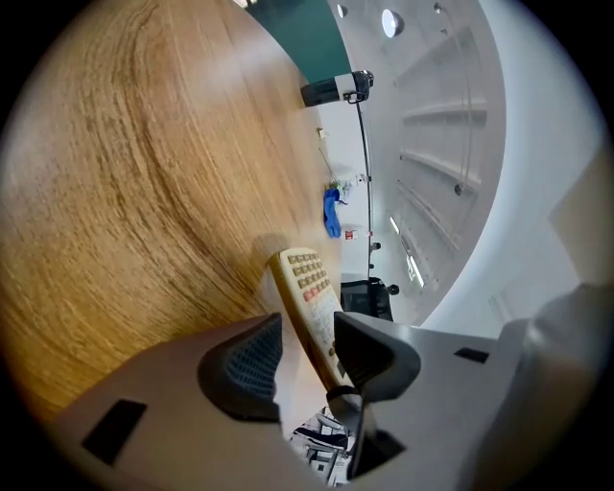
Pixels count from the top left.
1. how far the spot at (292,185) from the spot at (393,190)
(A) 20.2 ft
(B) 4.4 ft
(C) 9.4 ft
A
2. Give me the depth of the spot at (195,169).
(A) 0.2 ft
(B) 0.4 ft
A
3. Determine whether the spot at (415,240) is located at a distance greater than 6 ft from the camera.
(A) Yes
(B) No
A
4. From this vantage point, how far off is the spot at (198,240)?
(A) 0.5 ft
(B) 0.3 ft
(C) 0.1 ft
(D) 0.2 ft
D
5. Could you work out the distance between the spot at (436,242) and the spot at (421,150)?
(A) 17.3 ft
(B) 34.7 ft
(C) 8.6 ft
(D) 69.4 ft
C
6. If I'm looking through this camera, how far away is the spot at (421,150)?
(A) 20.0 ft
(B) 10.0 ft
B
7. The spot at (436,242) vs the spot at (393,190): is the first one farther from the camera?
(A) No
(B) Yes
A
